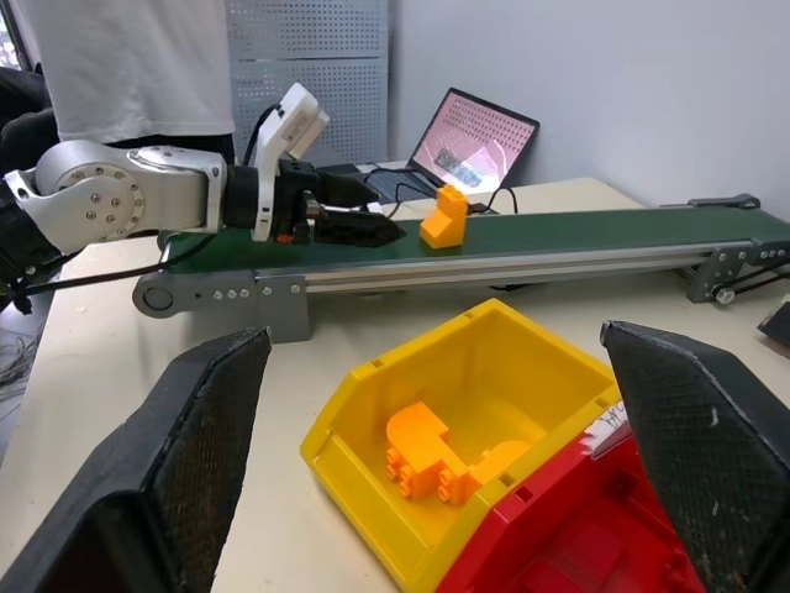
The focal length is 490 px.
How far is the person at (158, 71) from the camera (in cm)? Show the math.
True size: about 30.6 cm
Opposite edges: (45, 71), (230, 71)
Size in the image = 230 - 45 = 185 px
Distance from the camera = focal length * true size / size in the image = 490 * 30.6 / 185 = 81.0 cm
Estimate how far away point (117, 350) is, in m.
0.42
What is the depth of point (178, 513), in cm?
6.2
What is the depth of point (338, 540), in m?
0.29
